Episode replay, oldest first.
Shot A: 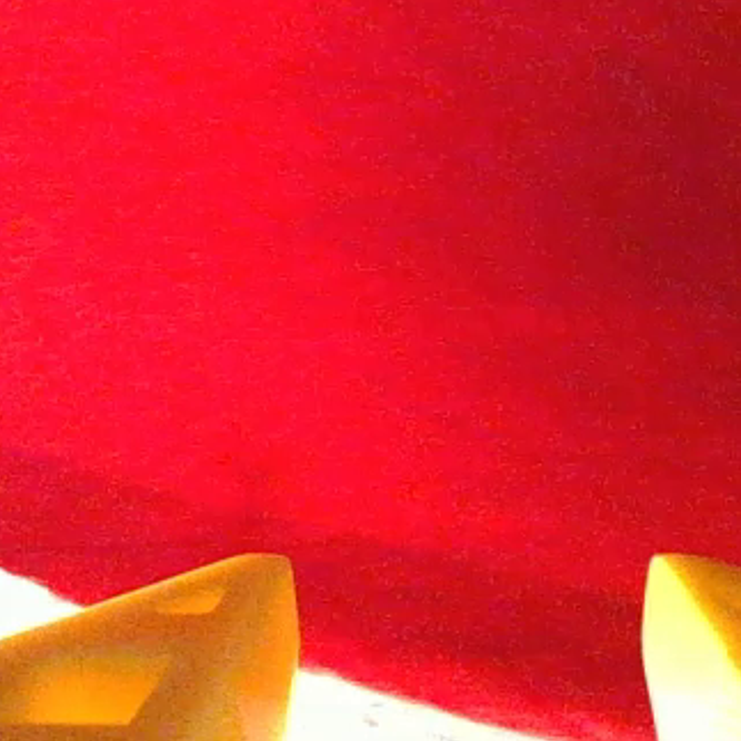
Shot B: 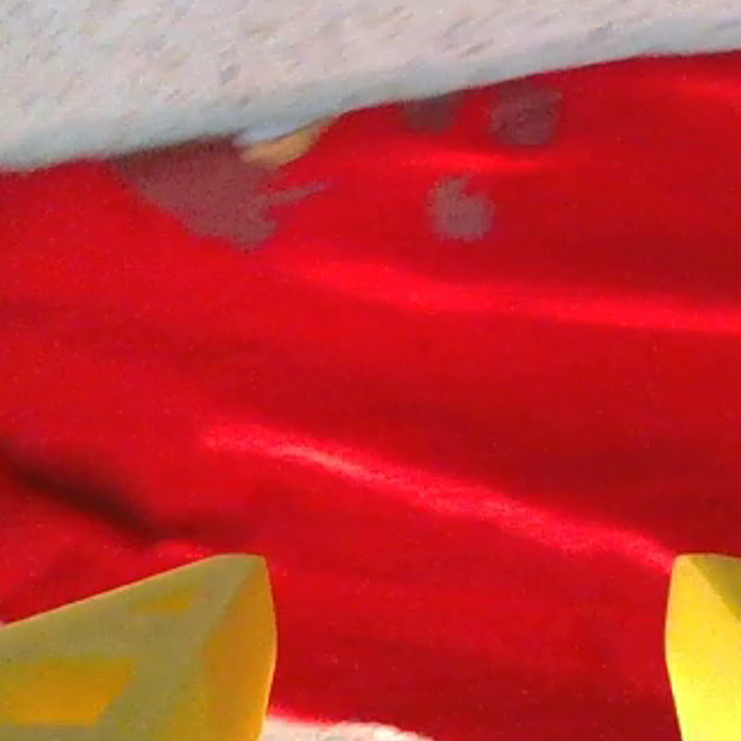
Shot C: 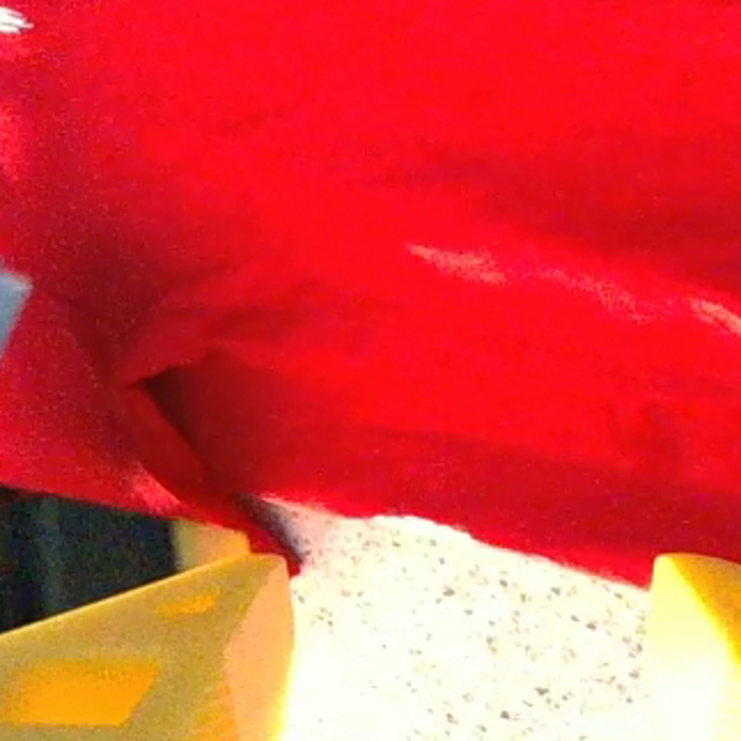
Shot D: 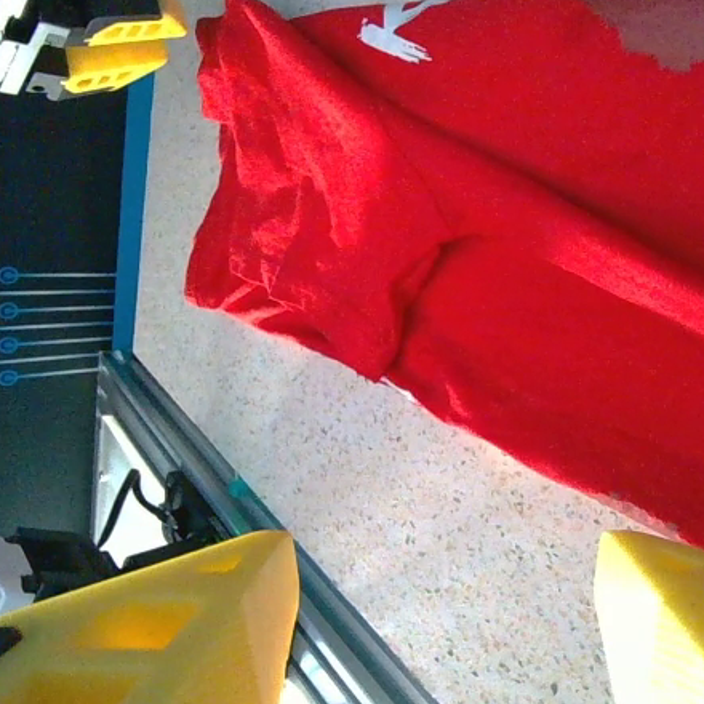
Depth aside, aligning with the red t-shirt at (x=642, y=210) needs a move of 6.7 cm right and 1.5 cm up.
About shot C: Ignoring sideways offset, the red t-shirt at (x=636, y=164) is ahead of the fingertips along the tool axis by 11.9 cm.
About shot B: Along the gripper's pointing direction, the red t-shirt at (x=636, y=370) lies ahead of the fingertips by 11.3 cm.
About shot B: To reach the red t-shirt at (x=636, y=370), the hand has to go right.
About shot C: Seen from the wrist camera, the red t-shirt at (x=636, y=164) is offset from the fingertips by 3.8 cm right.
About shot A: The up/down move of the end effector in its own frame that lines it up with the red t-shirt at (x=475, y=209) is 2.8 cm up.
